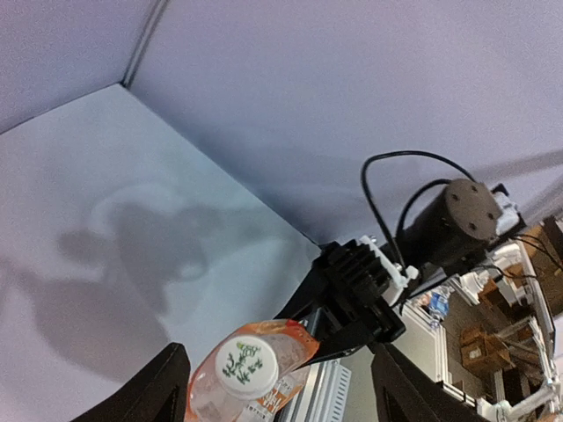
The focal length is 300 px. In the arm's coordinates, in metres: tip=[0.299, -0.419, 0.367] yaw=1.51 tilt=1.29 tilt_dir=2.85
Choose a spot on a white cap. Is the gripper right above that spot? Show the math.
White cap: pixel (247, 369)
Going straight down, the gripper lands at: (220, 377)
Offset right in the image ≈ 0.010 m
Offset up in the image ≈ 0.005 m
Image right, in the arm's axes = (cos(yaw), sin(yaw)) = (cos(1.51), sin(1.51)) = (0.061, 0.998)
Image up, in the arm's axes = (-sin(yaw), cos(yaw)) = (-0.998, 0.061)
Move = offset right × image right + offset up × image up = 0.010 × (0.061, 0.998) + 0.005 × (-0.998, 0.061) = (-0.004, 0.010) m
Goal = tip + move = (0.299, -0.419) + (-0.004, 0.010) = (0.295, -0.409) m
Length of the move = √((-0.004)² + 0.010²) = 0.011 m
Lined up (within 0.02 m)? 0.011 < 0.02, so yes
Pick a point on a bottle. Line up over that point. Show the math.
Bottle: pixel (260, 353)
Going straight down, the gripper lands at: (220, 377)
Offset right in the image ≈ 0.014 m
Offset up in the image ≈ 0.012 m
Image right, in the arm's axes = (cos(yaw), sin(yaw)) = (cos(1.51), sin(1.51)) = (0.061, 0.998)
Image up, in the arm's axes = (-sin(yaw), cos(yaw)) = (-0.998, 0.061)
Move = offset right × image right + offset up × image up = 0.014 × (0.061, 0.998) + 0.012 × (-0.998, 0.061) = (-0.011, 0.015) m
Goal = tip + move = (0.299, -0.419) + (-0.011, 0.015) = (0.288, -0.404) m
Length of the move = √((-0.011)² + 0.015²) = 0.019 m
Lined up before moving (within 0.02 m)? 0.019 < 0.02, so yes
